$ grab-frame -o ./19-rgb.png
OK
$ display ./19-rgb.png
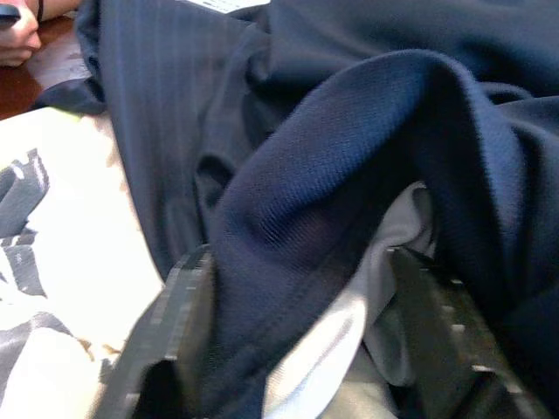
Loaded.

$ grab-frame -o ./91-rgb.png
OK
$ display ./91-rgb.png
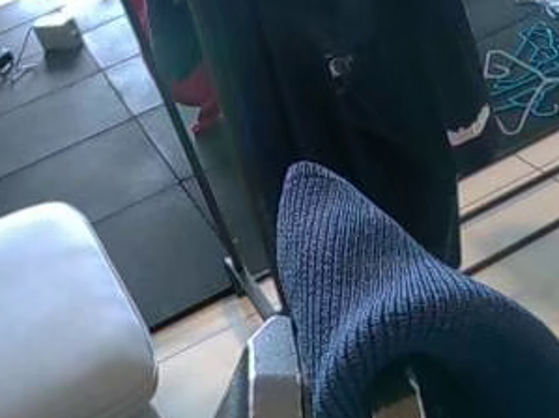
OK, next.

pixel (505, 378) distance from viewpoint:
8.5 centimeters
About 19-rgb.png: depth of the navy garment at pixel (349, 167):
8.6 centimeters
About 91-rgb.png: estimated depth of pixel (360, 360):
7.8 centimeters
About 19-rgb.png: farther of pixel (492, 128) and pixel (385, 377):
pixel (385, 377)
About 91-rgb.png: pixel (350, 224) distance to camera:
10.5 centimeters
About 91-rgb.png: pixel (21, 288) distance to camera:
99.5 centimeters
